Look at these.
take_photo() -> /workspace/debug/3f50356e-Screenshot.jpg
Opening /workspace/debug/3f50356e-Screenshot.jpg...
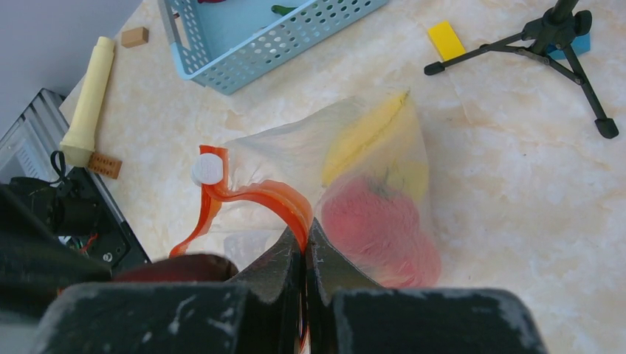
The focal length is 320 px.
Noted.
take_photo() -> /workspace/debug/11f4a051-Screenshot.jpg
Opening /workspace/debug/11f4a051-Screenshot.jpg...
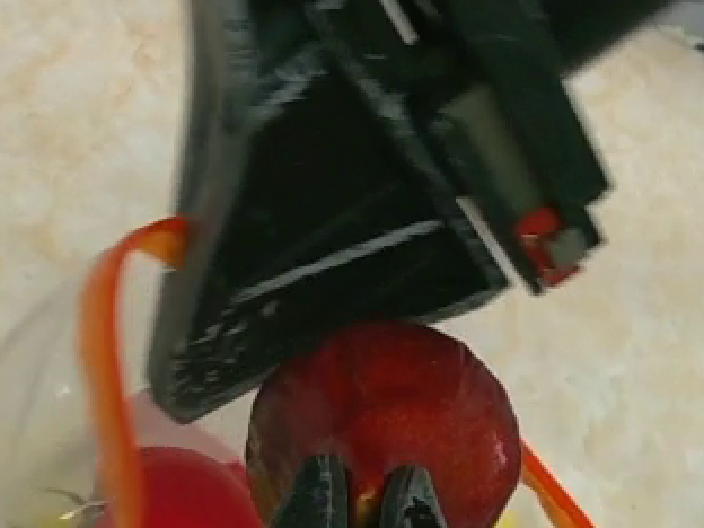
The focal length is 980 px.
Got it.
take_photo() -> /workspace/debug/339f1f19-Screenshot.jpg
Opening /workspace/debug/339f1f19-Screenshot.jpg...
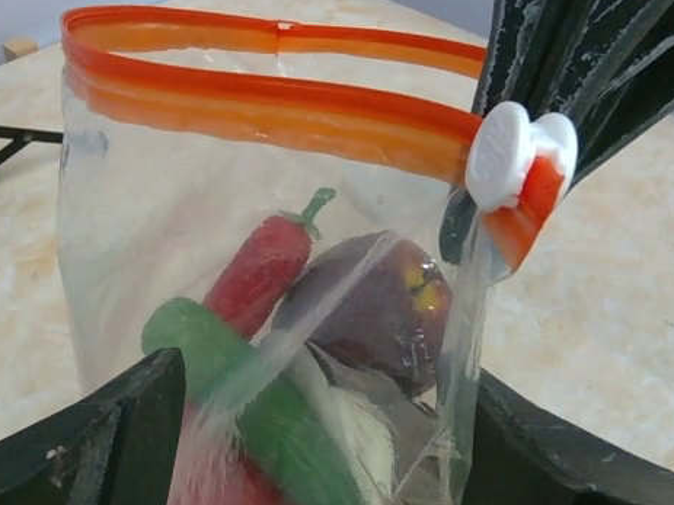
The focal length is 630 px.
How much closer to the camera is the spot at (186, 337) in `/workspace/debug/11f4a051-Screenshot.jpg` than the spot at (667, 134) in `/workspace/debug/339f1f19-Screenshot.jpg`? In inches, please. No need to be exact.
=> 17 inches
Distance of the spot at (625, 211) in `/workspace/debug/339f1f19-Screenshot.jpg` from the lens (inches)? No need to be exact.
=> 21 inches
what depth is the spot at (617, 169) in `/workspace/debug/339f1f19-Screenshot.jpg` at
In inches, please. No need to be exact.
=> 23 inches
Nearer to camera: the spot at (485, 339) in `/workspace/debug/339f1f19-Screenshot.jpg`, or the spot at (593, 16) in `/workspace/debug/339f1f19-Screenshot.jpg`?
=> the spot at (593, 16) in `/workspace/debug/339f1f19-Screenshot.jpg`
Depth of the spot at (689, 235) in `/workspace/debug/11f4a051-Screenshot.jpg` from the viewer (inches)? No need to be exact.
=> 24 inches
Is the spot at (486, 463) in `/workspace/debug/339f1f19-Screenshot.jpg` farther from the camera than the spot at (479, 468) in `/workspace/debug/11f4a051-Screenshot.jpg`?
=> no
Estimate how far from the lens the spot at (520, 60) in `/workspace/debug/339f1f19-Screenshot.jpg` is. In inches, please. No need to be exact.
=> 4 inches
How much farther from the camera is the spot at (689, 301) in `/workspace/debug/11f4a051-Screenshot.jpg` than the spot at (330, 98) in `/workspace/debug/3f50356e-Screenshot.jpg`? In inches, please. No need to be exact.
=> 6 inches
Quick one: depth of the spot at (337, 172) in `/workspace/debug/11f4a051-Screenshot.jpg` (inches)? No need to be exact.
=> 7 inches
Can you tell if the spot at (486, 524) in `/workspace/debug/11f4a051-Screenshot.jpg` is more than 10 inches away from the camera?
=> no
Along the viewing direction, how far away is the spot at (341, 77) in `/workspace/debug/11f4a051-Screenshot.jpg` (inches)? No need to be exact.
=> 6 inches
